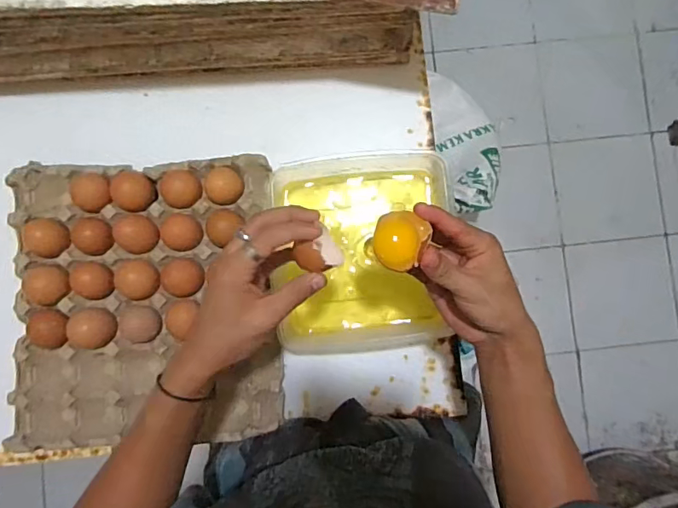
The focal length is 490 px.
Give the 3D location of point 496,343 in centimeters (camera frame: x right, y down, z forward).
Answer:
(13.0, 7.4, 39.7)

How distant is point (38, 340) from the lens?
1.799 ft

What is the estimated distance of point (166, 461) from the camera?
0.394 meters

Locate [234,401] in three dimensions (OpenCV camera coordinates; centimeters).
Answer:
(-11.7, 16.5, 55.3)

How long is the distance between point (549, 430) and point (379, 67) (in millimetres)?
435

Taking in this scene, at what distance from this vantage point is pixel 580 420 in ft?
4.358

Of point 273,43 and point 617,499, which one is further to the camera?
point 617,499

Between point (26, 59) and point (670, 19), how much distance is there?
155.5 centimetres

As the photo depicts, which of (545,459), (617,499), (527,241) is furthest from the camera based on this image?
(527,241)

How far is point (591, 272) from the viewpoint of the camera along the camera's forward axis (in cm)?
137.5

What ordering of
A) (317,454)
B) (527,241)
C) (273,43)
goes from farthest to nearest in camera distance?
(527,241)
(273,43)
(317,454)

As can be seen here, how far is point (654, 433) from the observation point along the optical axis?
1.336m

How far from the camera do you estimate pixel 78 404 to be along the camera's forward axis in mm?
558

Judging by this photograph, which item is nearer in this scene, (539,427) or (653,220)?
(539,427)

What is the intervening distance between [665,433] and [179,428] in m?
1.438

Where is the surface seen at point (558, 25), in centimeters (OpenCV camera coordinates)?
(64.8, -67.7, 142.6)

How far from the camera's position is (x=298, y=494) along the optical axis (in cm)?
37.5

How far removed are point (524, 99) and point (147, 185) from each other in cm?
112.7

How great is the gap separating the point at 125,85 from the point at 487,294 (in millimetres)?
494

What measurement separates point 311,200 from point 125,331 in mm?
250

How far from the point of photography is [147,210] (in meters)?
0.549

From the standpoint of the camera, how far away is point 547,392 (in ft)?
1.304

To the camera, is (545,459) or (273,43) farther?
(273,43)
